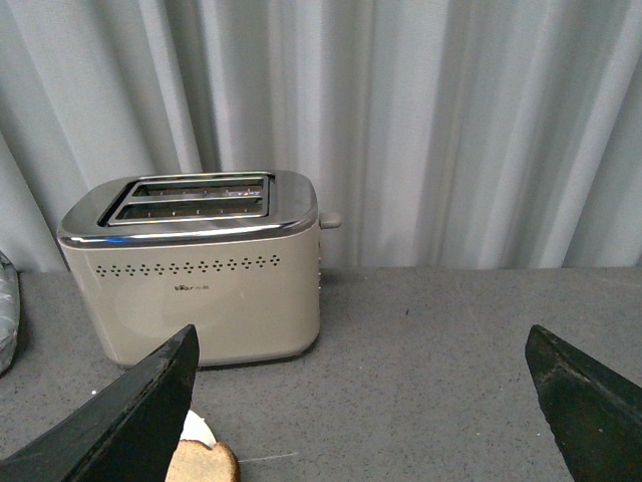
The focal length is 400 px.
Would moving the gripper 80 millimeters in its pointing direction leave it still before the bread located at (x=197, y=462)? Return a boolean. true
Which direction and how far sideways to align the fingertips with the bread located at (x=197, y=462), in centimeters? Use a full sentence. In the left-right direction, the bread located at (x=197, y=462) is displaced from the claw by 11.2 centimeters left.
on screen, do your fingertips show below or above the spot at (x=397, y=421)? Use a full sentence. In the picture, the fingertips are above the spot at (x=397, y=421).
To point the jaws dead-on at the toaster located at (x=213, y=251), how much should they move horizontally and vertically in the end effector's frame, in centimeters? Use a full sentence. To center the toaster located at (x=213, y=251) on the tool axis, the gripper moves 10.7 centimeters left and 11.6 centimeters down.
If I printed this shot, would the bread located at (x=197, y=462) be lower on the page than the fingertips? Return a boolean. True.
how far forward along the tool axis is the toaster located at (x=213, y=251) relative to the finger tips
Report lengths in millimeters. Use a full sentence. The toaster located at (x=213, y=251) lies ahead of the gripper tips, along the gripper axis, by 235 millimeters.
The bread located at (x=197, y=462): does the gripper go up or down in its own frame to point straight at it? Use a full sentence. In the tool frame, pointing straight at the bread located at (x=197, y=462) requires the gripper to move down.
